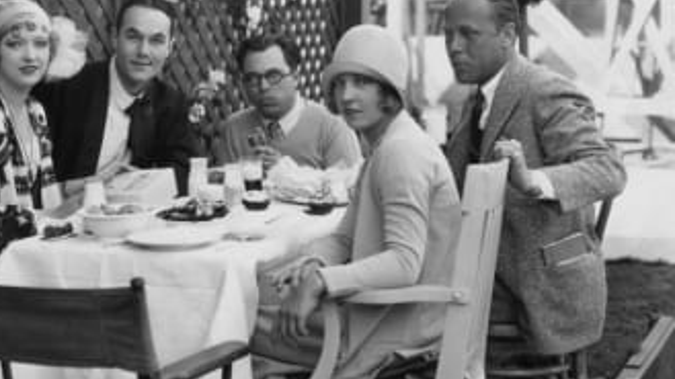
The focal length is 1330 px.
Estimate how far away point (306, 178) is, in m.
4.195
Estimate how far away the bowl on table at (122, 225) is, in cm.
344.7
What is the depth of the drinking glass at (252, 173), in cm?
400.4
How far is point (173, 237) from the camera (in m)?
3.305
